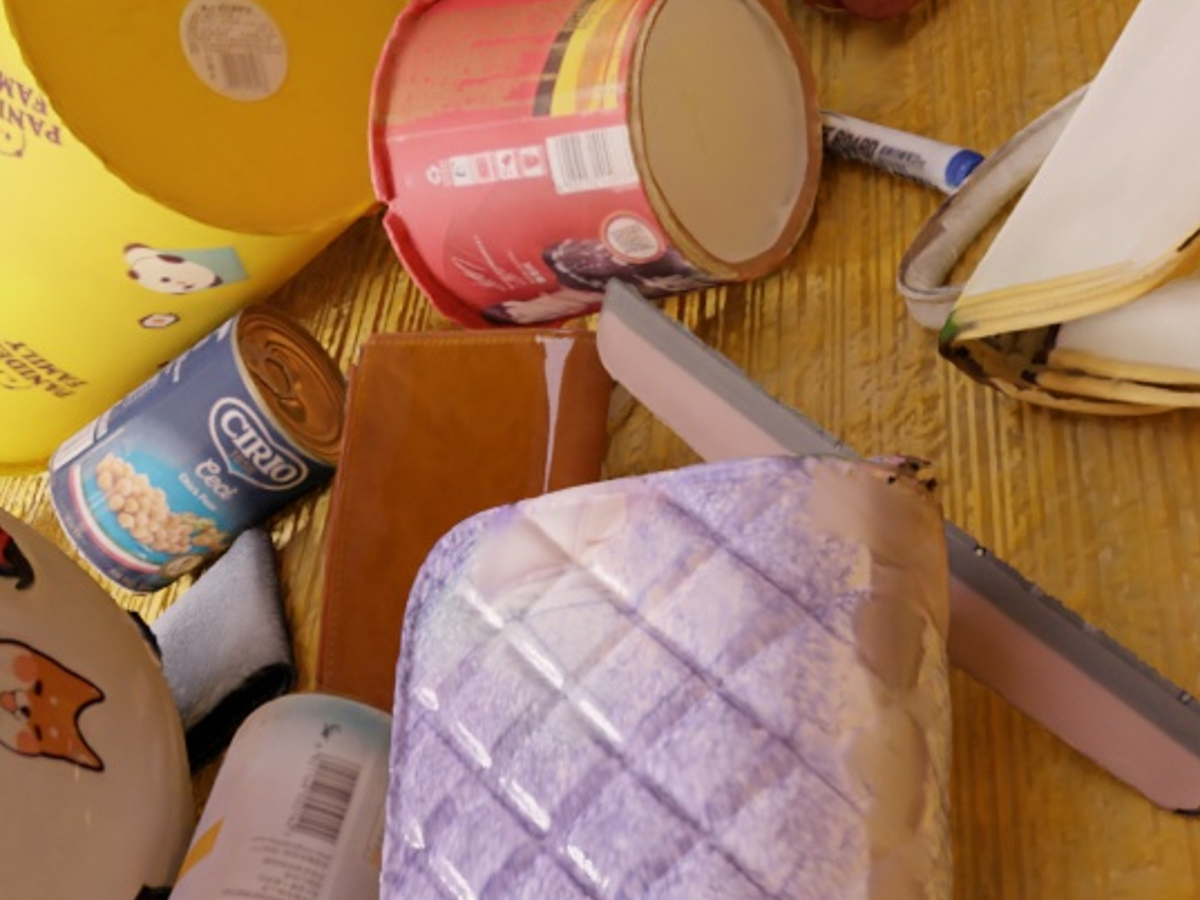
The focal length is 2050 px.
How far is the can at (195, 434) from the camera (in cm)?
83.6
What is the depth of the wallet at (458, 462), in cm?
66.0
